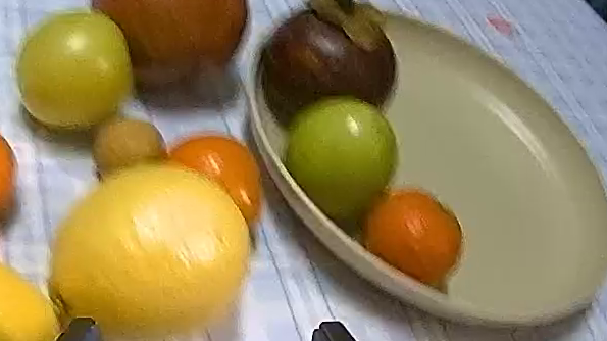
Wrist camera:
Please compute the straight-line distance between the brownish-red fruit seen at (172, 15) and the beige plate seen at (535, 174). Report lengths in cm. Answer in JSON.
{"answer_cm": 21.5}
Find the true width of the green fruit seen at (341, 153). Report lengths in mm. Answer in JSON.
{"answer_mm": 46}
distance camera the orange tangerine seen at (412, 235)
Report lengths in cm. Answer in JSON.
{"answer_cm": 28.2}
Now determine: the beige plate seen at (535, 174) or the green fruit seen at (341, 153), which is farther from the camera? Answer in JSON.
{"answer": "beige plate"}
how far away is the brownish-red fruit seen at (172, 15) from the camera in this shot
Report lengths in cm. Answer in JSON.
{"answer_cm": 31.2}
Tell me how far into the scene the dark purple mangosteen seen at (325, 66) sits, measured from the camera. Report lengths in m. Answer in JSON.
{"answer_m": 0.321}
